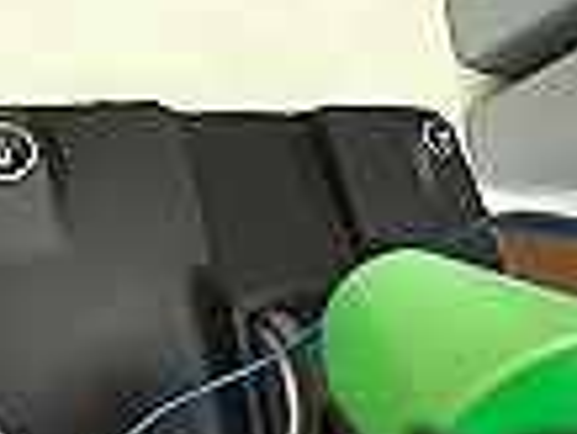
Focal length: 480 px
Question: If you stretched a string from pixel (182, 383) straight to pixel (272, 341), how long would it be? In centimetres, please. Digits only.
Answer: 9.6

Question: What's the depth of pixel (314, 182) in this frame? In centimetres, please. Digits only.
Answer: 60.1

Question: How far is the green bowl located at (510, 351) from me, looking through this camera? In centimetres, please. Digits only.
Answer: 13.4

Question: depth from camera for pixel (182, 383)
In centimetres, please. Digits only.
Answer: 40.9

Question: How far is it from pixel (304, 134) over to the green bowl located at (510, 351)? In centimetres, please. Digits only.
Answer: 51.1

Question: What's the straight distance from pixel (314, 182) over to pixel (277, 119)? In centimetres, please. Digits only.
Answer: 9.7

